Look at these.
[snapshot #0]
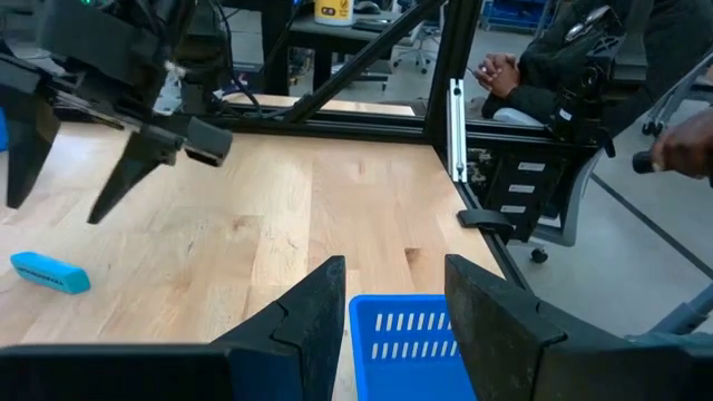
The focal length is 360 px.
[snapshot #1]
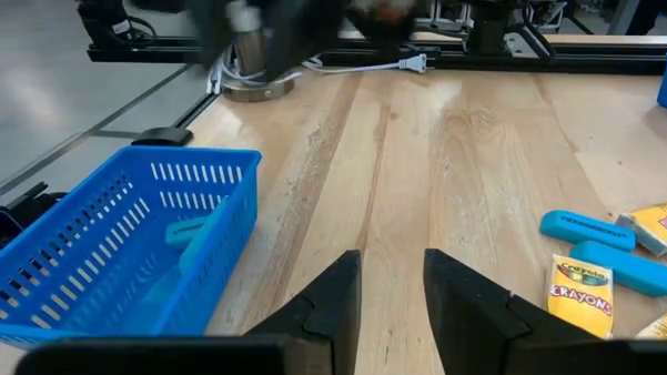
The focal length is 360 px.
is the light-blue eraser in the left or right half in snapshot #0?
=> left
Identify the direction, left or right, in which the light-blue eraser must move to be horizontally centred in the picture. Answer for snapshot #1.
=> left
